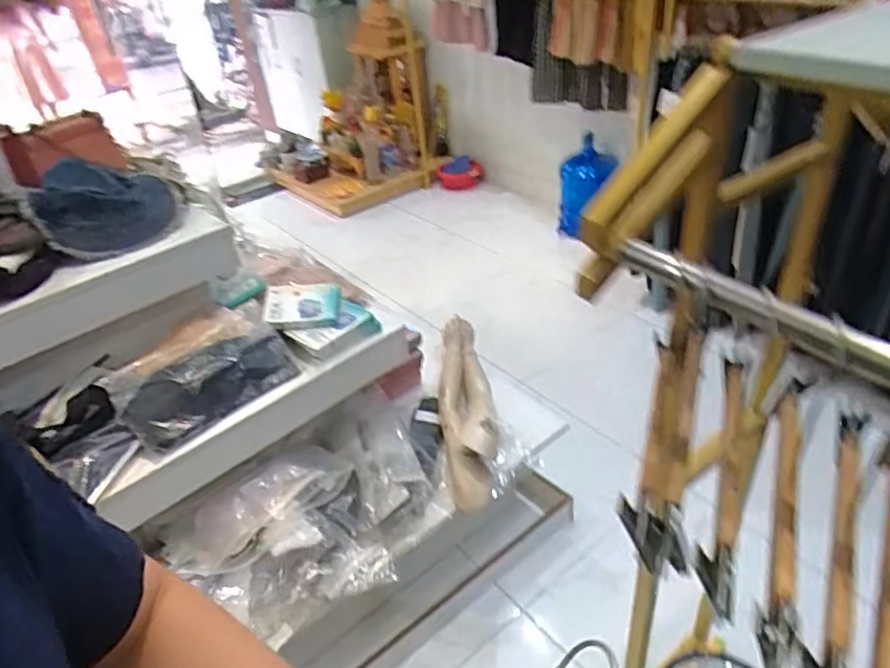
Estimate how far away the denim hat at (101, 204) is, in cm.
128.1
